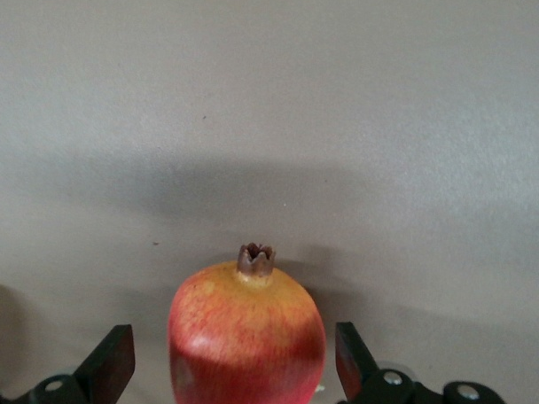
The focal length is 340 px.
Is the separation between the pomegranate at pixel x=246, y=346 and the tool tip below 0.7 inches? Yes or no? no
